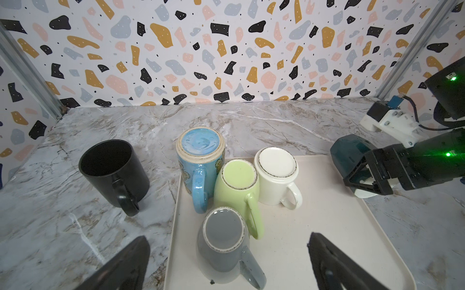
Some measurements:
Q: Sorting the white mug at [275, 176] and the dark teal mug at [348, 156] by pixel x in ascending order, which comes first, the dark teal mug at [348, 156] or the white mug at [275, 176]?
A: The white mug.
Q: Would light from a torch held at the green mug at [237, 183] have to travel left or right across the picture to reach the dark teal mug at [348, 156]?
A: Right.
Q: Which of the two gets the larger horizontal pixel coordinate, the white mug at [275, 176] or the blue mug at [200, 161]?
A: The white mug.
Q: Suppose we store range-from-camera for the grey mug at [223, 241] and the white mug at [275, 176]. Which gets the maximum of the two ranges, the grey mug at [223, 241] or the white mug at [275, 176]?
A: The white mug.
